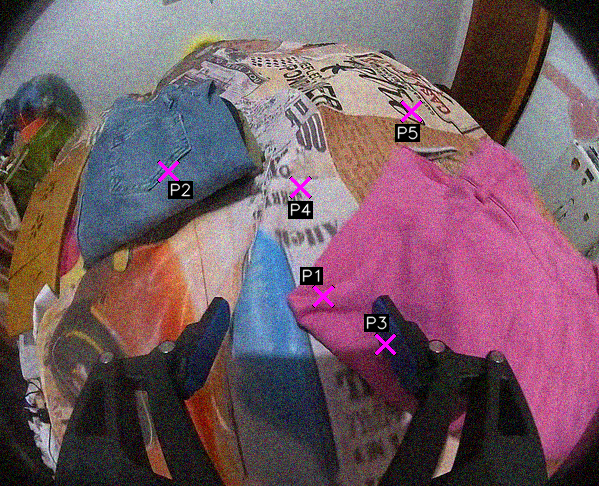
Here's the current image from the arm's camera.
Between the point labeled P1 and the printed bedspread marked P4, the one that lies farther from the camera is the printed bedspread marked P4.
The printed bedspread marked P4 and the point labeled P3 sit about 13.2 cm from each other.
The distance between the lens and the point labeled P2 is 18.3 cm.
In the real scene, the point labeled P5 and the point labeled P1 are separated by 32.1 cm, point to point.
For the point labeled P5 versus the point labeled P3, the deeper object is the point labeled P5.
